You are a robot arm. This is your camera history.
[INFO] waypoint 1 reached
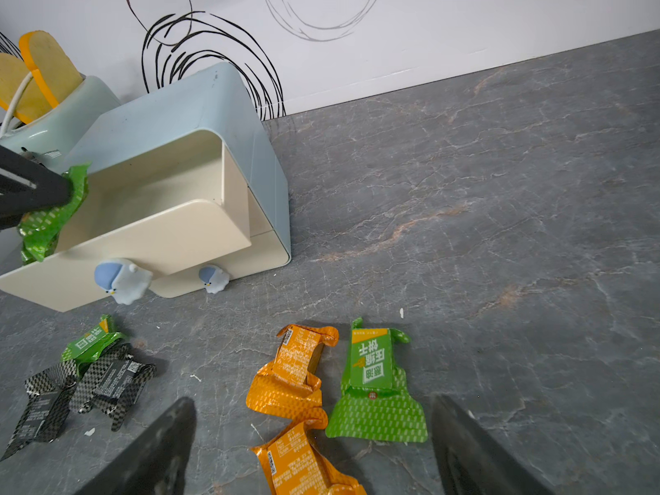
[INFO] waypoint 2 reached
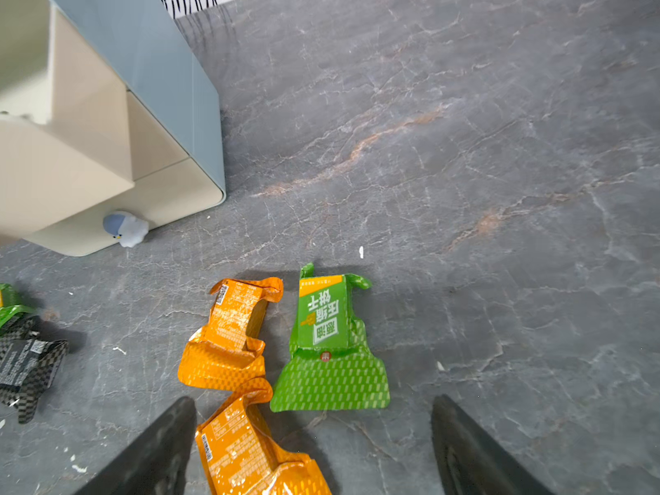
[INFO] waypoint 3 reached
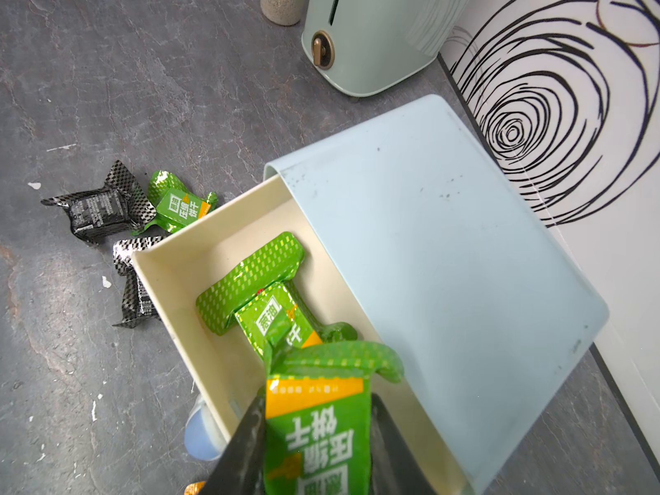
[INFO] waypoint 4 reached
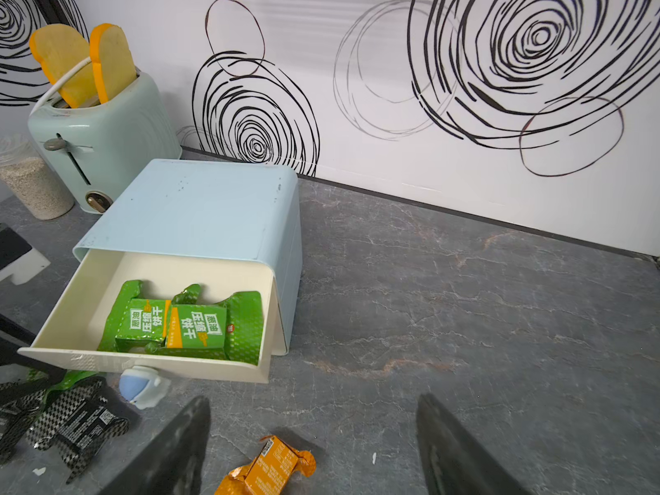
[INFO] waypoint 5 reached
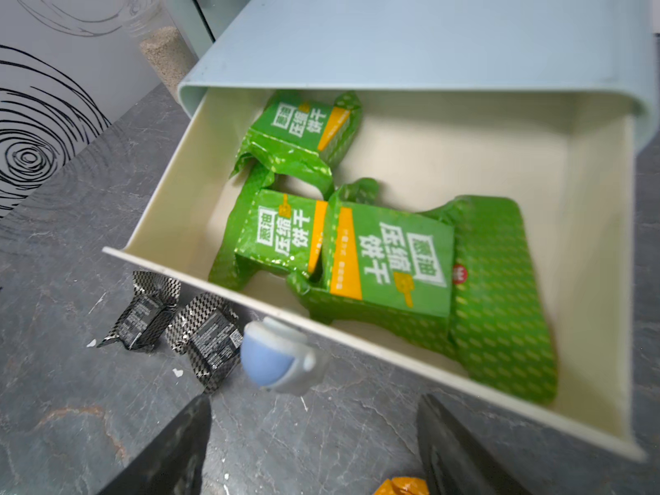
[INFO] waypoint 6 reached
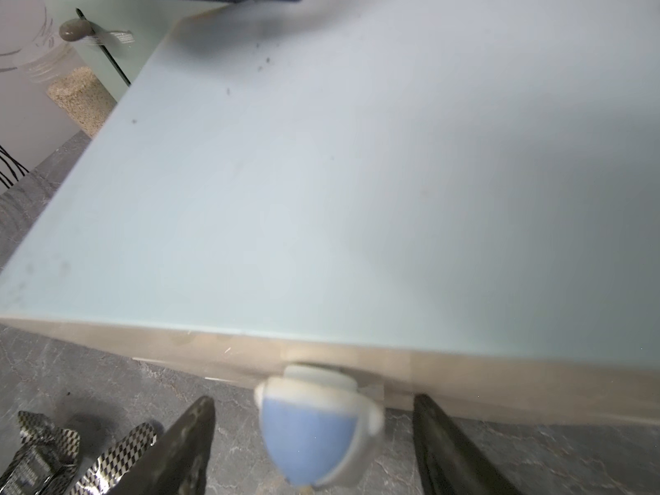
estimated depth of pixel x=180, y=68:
0.097 metres
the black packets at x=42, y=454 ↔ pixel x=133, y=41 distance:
0.310 metres
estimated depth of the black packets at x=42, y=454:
0.185 metres
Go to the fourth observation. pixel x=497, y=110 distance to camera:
0.451 metres
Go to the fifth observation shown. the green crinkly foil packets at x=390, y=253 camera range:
0.095 metres
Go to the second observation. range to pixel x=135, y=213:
0.229 metres
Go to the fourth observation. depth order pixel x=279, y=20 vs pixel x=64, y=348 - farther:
pixel x=279, y=20
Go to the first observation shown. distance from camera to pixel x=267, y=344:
0.267 metres
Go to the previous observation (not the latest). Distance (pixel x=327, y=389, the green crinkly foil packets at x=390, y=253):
0.147 metres
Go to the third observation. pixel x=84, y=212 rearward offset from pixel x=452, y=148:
0.061 metres
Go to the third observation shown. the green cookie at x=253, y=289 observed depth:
0.156 metres
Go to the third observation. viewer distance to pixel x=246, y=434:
0.073 metres
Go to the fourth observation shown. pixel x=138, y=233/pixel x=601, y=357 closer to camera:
pixel x=138, y=233
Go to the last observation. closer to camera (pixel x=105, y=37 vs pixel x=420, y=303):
pixel x=420, y=303
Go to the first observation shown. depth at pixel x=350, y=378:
0.215 metres
